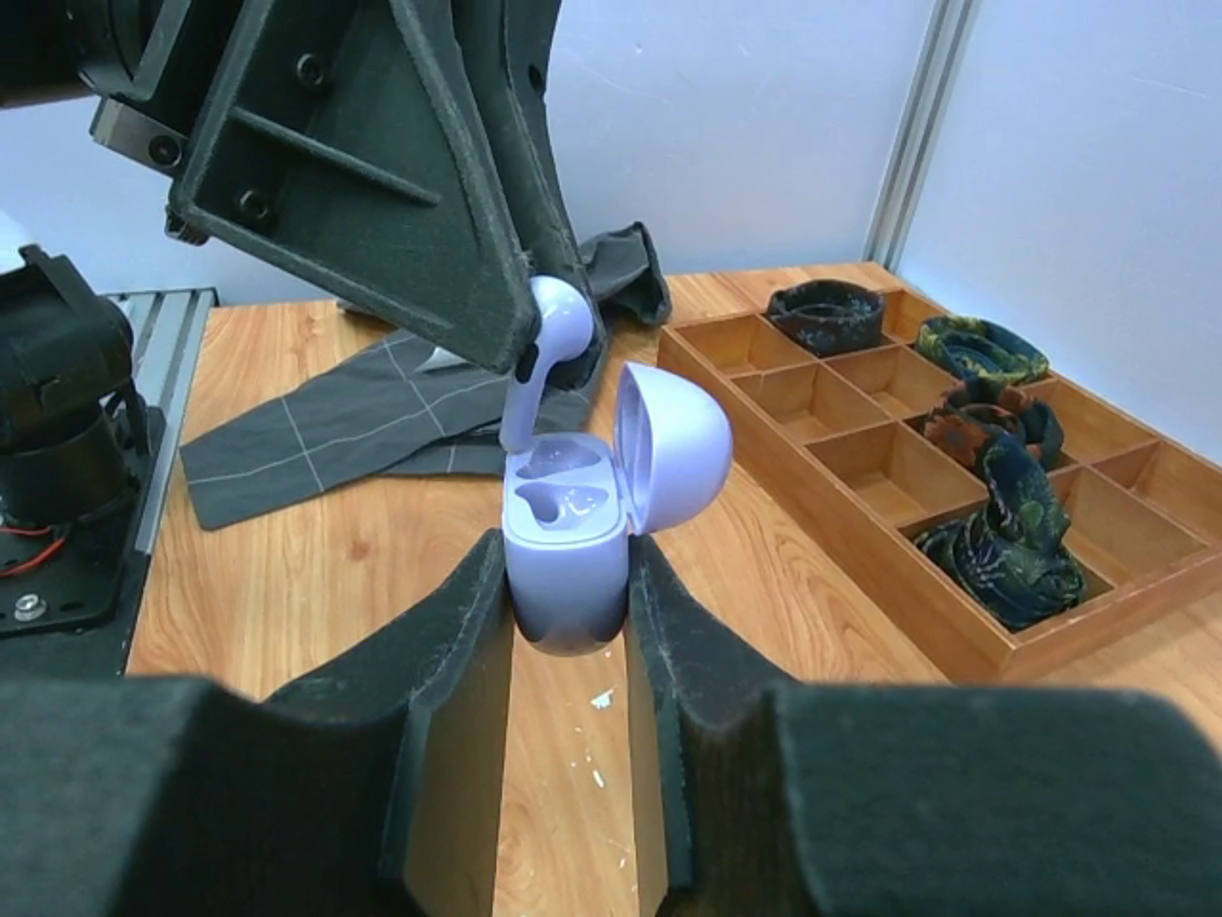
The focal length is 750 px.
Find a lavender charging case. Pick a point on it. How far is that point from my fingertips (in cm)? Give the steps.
Where the fingertips would meet: pixel (573, 551), depth ≈ 14.9 cm
Lavender charging case: pixel (579, 495), depth ≈ 12.6 cm
Forward = object depth − fingertip depth = 12.6 − 14.9 = -2.3 cm
Right of the fingertips ≈ 0.2 cm
Down from the fingertips ≈ -1.2 cm
Straight-line distance = √(forward² + right² + down²) = √((-2.3)² + 0.2² + (-1.2)²) = 2.6 cm
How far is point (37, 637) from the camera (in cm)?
37.5
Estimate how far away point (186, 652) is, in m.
0.376
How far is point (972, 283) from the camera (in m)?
0.766
